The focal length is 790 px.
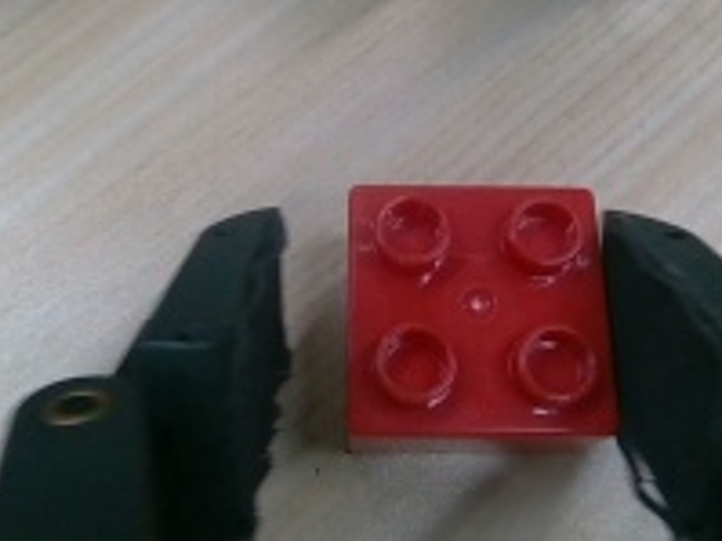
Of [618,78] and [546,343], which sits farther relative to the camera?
[618,78]

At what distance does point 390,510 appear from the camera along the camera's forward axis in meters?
0.106

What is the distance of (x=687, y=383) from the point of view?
0.073 m

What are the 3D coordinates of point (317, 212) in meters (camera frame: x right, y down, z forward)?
(-0.007, -0.009, 0.120)

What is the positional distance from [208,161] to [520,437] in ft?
0.216

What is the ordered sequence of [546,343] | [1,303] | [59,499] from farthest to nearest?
[1,303] → [546,343] → [59,499]

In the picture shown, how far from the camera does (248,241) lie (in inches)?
3.50

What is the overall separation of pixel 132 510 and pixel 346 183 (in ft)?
0.240

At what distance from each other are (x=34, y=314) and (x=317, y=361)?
0.042 metres

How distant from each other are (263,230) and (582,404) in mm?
41

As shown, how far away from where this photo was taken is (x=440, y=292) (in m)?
0.090

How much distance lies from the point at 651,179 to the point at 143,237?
3.11 inches

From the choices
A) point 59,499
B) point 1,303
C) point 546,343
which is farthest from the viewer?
point 1,303

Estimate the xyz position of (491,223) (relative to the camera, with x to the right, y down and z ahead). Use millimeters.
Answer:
(15, -6, 92)

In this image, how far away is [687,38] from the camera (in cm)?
13.1

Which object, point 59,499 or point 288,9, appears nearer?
point 59,499

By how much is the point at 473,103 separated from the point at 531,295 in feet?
0.156

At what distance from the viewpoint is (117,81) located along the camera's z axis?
12.7 cm

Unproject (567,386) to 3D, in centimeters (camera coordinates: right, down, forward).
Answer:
(2.3, 1.3, 8.6)

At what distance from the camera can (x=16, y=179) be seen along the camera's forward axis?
122 millimetres

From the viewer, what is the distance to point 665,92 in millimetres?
128

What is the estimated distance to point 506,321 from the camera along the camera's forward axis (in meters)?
0.089
